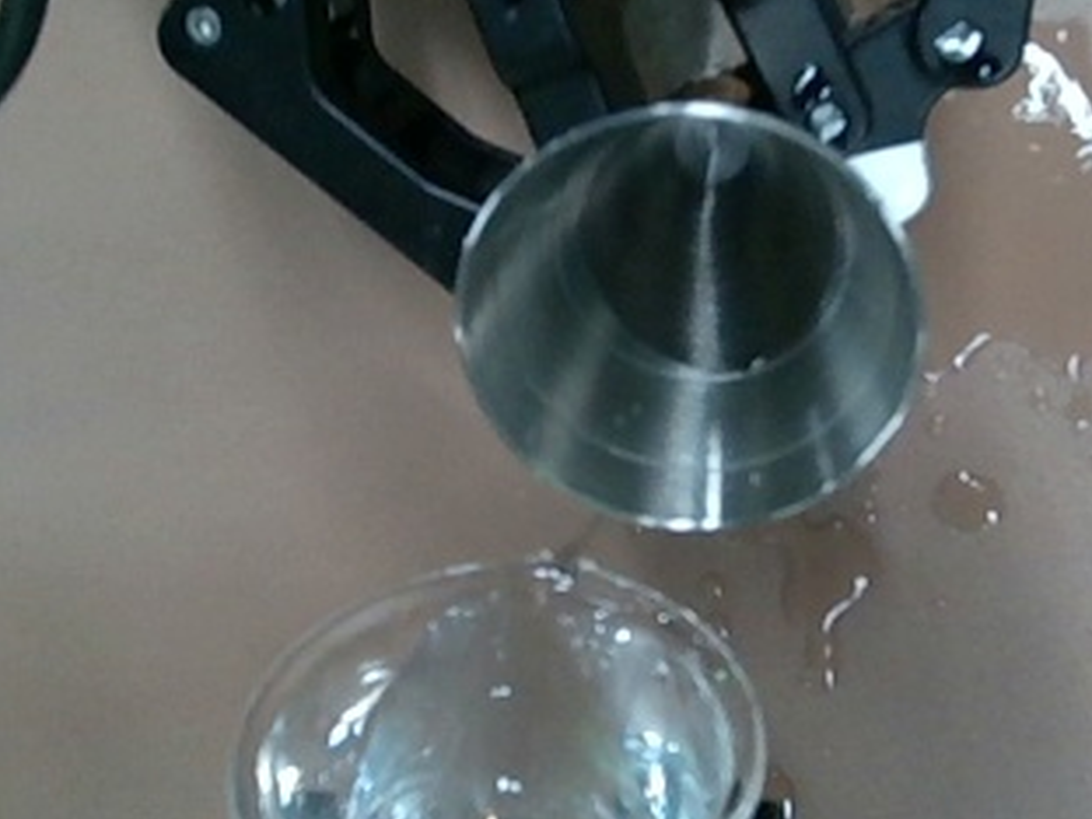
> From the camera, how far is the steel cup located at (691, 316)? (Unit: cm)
Around 15.6cm
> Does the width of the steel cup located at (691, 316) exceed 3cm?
Yes
